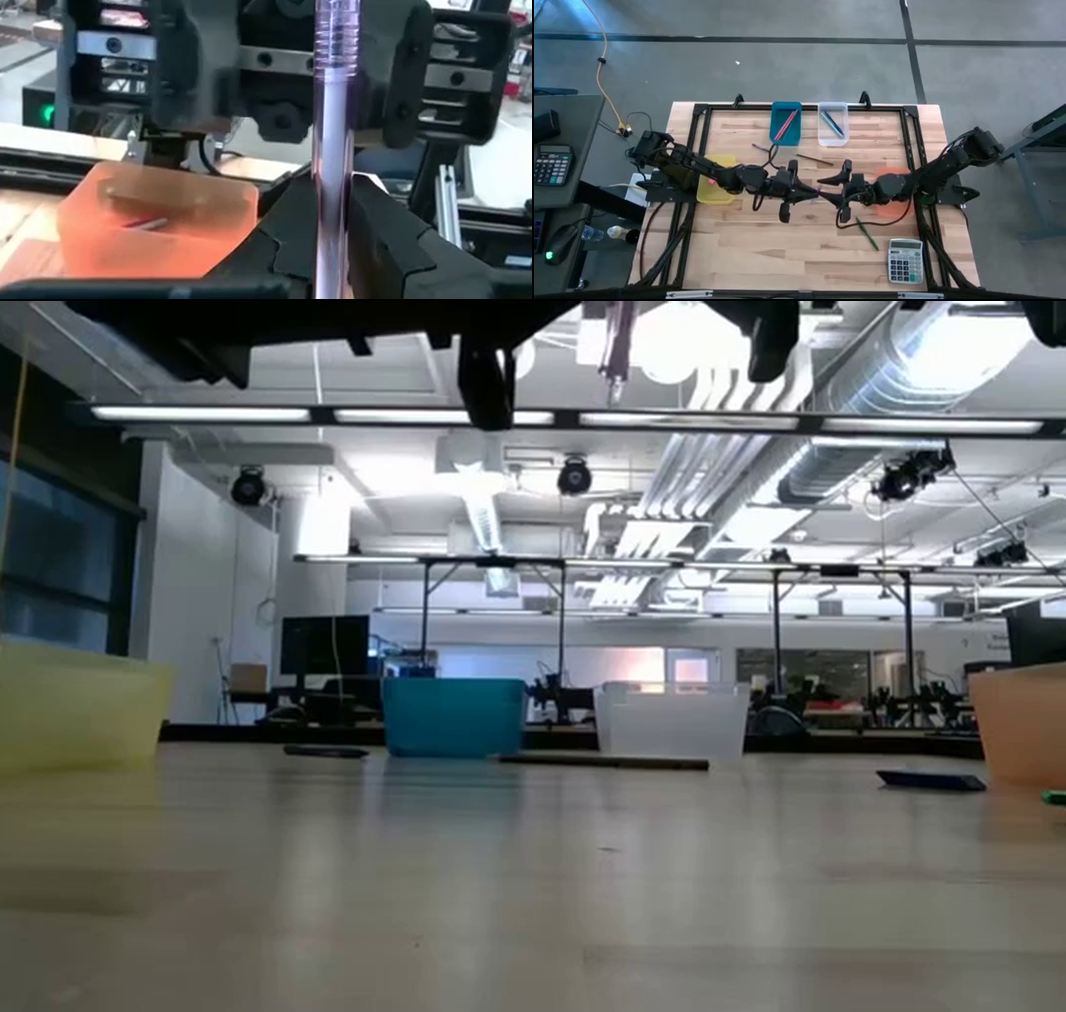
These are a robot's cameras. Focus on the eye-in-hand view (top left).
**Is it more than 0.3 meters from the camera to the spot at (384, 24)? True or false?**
False.

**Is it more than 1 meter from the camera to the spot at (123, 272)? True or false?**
False.

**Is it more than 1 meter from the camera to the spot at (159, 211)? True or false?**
False.

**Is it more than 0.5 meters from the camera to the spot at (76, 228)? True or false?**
False.

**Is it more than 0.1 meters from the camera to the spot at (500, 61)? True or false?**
True.

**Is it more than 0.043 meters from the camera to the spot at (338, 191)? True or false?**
True.

